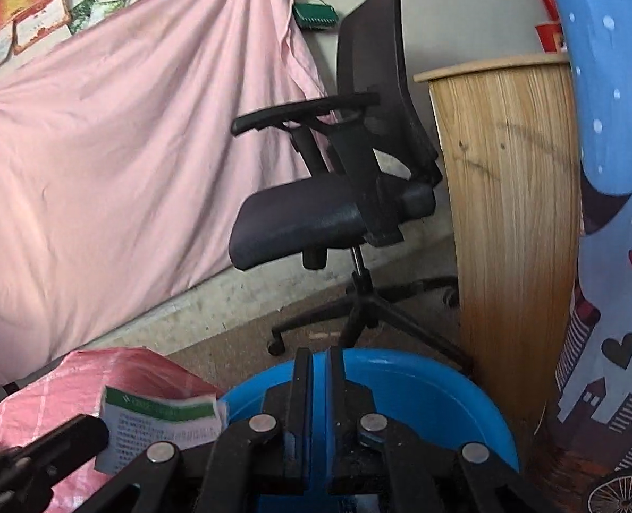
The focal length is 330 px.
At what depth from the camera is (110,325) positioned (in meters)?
1.080

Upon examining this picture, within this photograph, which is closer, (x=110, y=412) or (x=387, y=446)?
(x=387, y=446)

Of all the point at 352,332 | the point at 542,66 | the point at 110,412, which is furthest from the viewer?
the point at 352,332

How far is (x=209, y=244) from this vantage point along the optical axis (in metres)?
1.126

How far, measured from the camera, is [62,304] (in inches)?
38.42

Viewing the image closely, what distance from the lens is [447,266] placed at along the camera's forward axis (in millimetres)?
1257

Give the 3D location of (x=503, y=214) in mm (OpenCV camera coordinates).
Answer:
(310, -74, 475)

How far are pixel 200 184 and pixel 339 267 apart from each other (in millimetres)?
661

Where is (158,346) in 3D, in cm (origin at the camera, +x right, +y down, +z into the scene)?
(-66.0, 36.7, 121.1)

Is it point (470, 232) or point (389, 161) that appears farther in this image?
point (389, 161)

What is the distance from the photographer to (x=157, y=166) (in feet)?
3.274

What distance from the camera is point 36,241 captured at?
2.906ft

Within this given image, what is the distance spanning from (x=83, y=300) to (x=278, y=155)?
36.08 inches

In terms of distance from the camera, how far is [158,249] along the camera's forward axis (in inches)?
41.84

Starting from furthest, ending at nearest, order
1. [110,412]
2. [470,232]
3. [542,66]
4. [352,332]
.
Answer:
[352,332]
[470,232]
[542,66]
[110,412]

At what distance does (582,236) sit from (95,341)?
4.857ft

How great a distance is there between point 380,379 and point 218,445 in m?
0.256

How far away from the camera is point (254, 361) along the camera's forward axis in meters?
1.063

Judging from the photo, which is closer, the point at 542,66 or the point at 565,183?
the point at 542,66

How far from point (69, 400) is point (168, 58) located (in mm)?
1074

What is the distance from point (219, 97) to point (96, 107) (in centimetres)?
44.7

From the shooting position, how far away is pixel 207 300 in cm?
122.9

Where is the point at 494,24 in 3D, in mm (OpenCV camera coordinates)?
(968, -1294, 1249)
